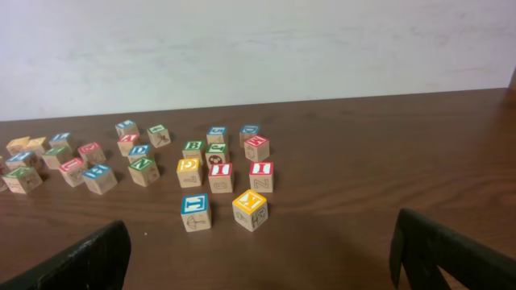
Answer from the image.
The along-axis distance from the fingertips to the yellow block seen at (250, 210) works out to 16.3 cm.
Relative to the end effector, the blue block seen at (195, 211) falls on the left.
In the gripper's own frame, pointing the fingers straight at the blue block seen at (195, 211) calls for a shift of 6.9 cm to the left and 12.2 cm down.
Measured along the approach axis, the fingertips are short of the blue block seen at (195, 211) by 16.6 cm.
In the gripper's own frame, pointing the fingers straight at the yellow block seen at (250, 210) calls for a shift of 0.7 cm to the left and 11.8 cm down.
